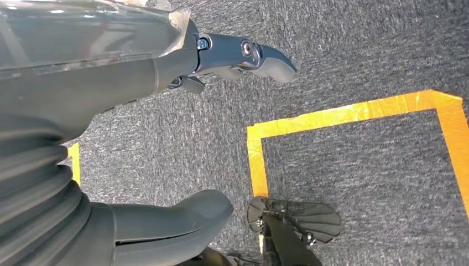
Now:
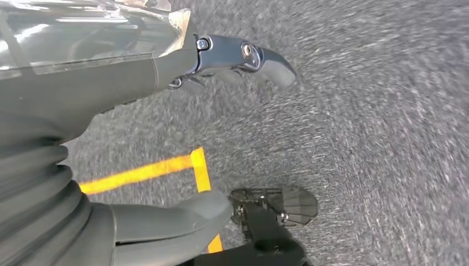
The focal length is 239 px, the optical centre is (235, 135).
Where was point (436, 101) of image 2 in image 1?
out of view
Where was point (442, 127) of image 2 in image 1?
out of view
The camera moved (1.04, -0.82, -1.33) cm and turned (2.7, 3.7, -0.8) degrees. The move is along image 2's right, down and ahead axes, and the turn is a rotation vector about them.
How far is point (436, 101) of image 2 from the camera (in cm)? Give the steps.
Same point in image 1: out of view, so can't triangulate
Estimated depth ≈ 40.2 cm
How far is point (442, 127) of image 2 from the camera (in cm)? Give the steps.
Same point in image 1: out of view, so can't triangulate
Estimated depth ≈ 39.6 cm
